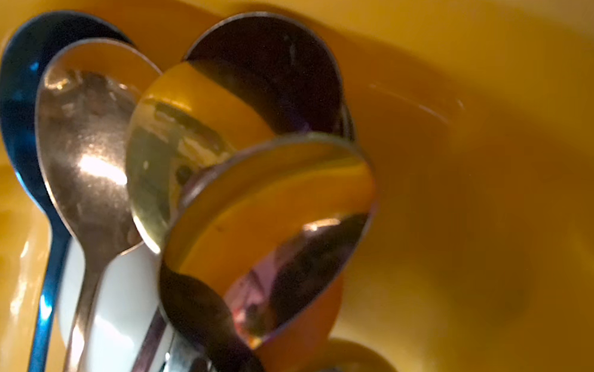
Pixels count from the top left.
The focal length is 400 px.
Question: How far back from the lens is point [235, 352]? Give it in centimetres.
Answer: Its depth is about 8.3 centimetres.

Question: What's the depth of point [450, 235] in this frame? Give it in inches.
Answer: Roughly 4.8 inches.

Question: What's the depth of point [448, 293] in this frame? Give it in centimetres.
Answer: 12.5 centimetres or so.

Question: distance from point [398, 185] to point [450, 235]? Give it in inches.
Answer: About 0.7 inches.

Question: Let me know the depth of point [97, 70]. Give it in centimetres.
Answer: 8.1 centimetres, roughly.

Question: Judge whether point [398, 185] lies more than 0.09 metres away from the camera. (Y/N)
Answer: Y

